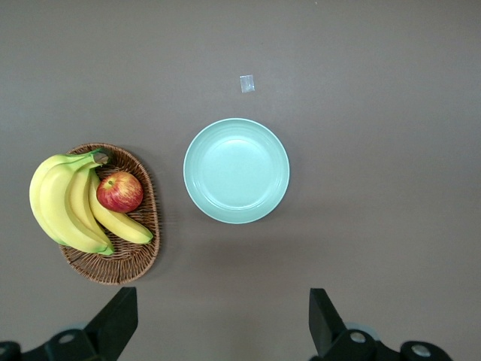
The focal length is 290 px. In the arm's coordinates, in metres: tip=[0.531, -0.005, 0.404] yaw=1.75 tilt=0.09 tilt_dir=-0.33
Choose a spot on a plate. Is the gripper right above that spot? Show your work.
Plate: at (235, 170)
Where the gripper would land: (247, 180)
Gap right in the picture ≈ -0.022 m
Gap up in the picture ≈ 0.020 m
Picture right, in the arm's axes = (cos(yaw), sin(yaw)) = (cos(1.75), sin(1.75)) = (-0.178, 0.984)
Picture up, in the arm's axes = (-sin(yaw), cos(yaw)) = (-0.984, -0.178)
Move = gap right · picture right + gap up · picture up = -0.022 · (-0.178, 0.984) + 0.020 · (-0.984, -0.178) = (-0.016, -0.025) m
Target = tip + move = (0.531, -0.005) + (-0.016, -0.025) = (0.515, -0.030) m
Distance to move = √((-0.016)² + (-0.025)²) = 0.030 m
Lined up (within 0.02 m)? 0.030 ≥ 0.02, so no
